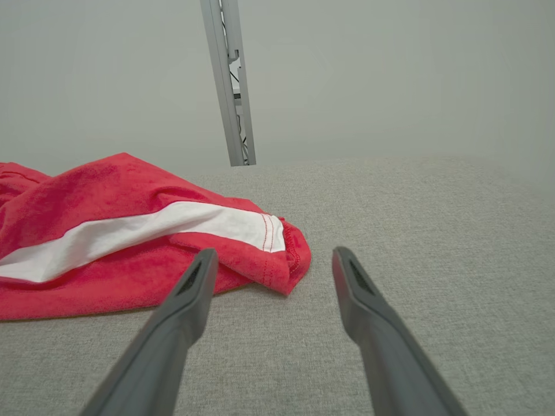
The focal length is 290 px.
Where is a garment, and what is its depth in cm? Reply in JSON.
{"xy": [74, 243], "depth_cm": 21.1}
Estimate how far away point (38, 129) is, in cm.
66.1
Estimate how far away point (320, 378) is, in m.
0.159
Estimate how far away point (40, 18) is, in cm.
53.8
